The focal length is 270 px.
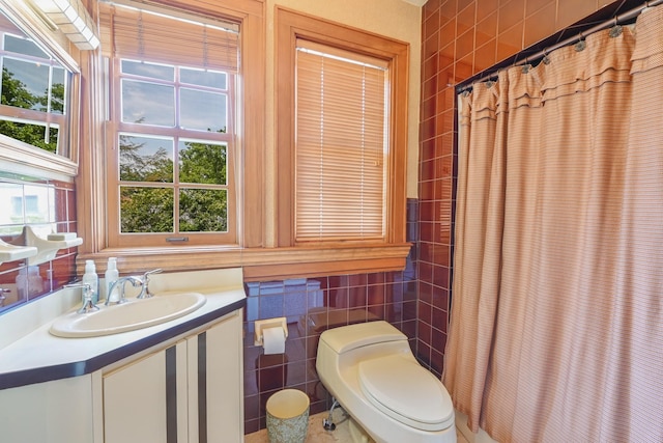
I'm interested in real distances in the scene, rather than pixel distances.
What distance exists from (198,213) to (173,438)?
0.99m

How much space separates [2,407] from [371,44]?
2.14 meters

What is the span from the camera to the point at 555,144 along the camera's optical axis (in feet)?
3.57

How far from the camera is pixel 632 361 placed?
0.85m

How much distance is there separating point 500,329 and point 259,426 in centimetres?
140

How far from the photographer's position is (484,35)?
1381mm

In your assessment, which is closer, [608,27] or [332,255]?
[608,27]

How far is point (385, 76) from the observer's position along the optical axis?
1788 millimetres

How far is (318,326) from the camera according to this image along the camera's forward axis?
164cm

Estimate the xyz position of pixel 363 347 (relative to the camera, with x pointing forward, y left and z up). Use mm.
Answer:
(1485, -173, -687)

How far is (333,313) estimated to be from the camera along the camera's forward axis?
65.9 inches

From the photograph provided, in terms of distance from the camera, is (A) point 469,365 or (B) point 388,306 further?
(B) point 388,306

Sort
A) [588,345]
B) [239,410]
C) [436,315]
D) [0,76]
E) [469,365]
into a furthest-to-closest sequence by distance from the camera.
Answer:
1. [436,315]
2. [469,365]
3. [239,410]
4. [588,345]
5. [0,76]

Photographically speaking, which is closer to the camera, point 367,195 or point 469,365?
point 469,365

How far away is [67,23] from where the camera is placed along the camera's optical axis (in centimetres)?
104

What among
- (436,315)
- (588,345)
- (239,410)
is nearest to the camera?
(588,345)

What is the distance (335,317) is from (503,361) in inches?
35.0

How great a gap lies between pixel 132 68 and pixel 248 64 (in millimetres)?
569

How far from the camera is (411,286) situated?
1.88 m

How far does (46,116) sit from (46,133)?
62 mm

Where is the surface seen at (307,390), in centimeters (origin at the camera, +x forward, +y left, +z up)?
(164, 15, -102)

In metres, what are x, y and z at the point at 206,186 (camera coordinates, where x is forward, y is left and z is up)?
(1.50, 0.69, 0.19)

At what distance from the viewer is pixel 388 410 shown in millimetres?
1104
